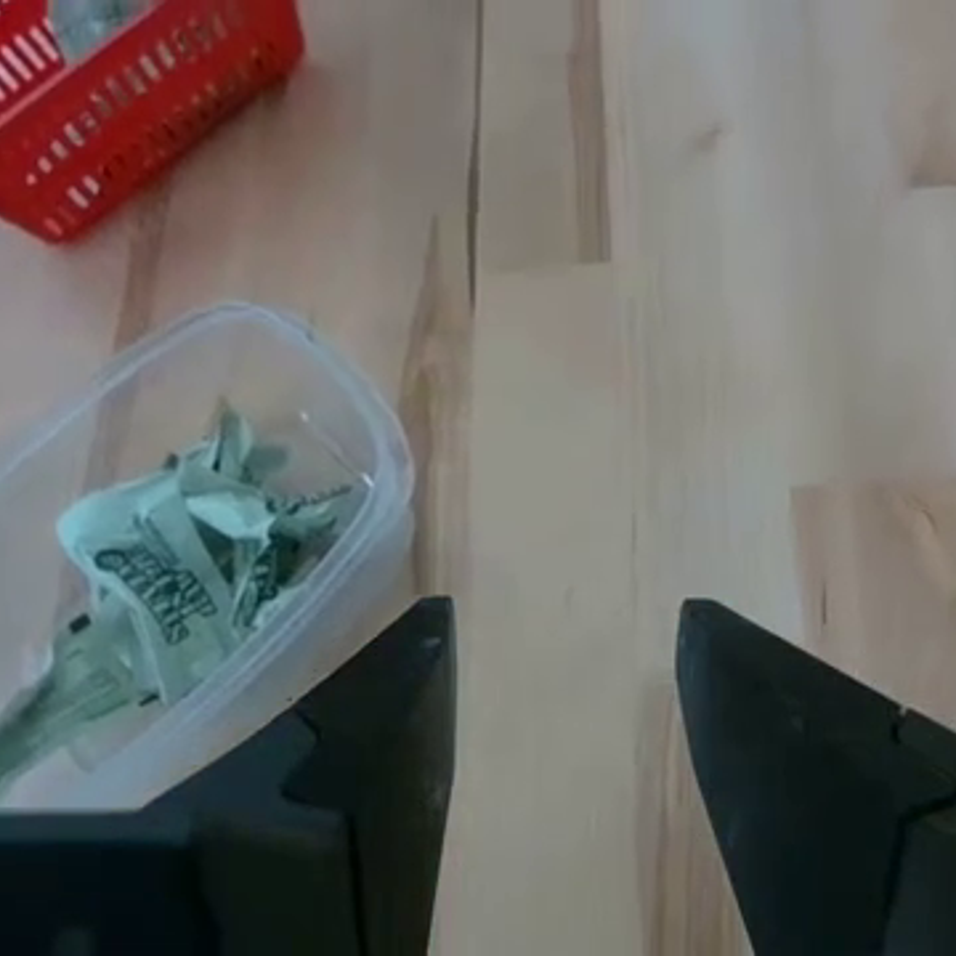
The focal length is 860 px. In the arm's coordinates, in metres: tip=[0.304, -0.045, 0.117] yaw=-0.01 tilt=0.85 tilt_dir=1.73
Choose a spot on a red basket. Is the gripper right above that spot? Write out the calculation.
Red basket: pixel (38, 134)
Going straight down, the gripper lands at: (622, 780)
Error right in the image ≈ -0.177 m
Error up in the image ≈ 0.203 m
Image right, in the arm's axes = (cos(yaw), sin(yaw)) = (cos(-0.01), sin(-0.01)) = (1.000, -0.010)
Image up, in the arm's axes = (-sin(yaw), cos(yaw)) = (0.010, 1.000)
Move = error right × image right + error up × image up = -0.177 × (1.000, -0.010) + 0.203 × (0.010, 1.000) = (-0.175, 0.205) m
New position = tip + move = (0.304, -0.045) + (-0.175, 0.205) = (0.129, 0.160) m
Distance to move = √((-0.175)² + 0.205²) = 0.270 m
Lined up (within 0.02 m)? 0.270 ≥ 0.02, so no
